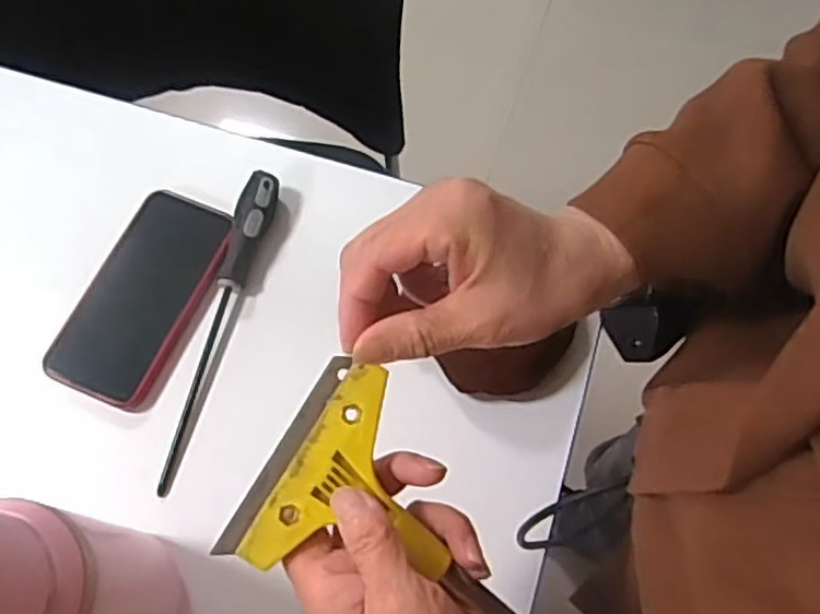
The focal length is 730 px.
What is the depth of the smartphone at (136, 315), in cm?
52.5
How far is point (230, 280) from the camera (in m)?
0.507
